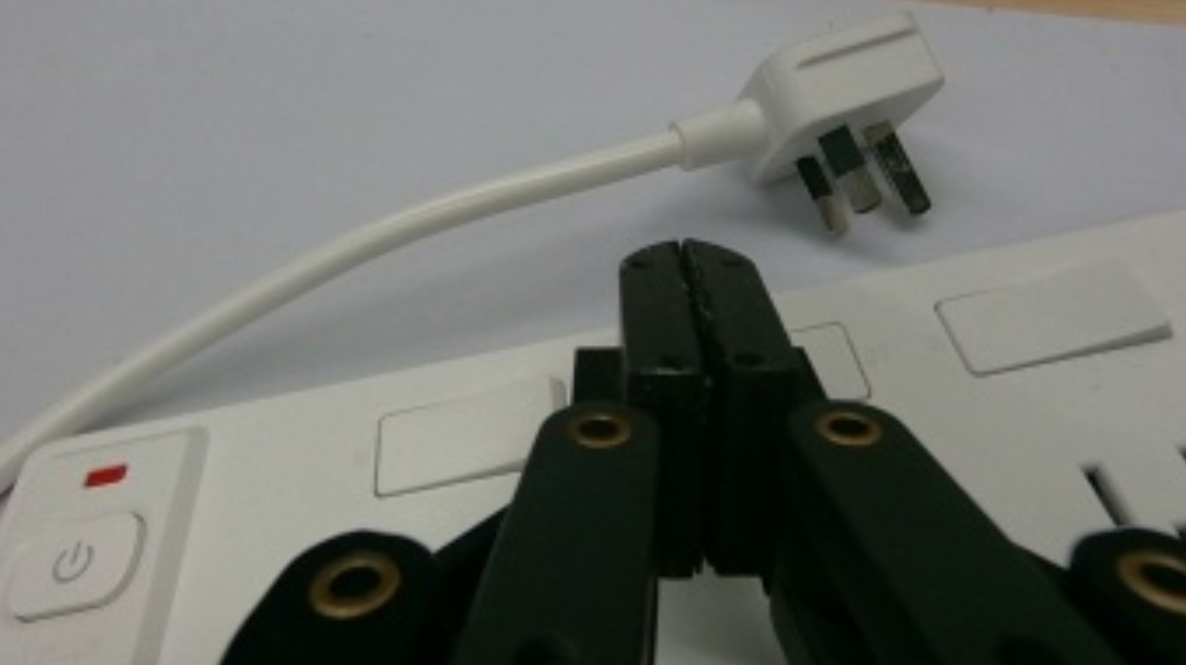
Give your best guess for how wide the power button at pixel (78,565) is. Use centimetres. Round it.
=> around 2 cm
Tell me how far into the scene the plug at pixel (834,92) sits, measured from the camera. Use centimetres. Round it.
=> around 14 cm
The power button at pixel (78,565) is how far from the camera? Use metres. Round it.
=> around 0.11 m
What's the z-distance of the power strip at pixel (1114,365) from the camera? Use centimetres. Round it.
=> around 11 cm
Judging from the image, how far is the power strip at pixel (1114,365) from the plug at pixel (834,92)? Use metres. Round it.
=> around 0.07 m
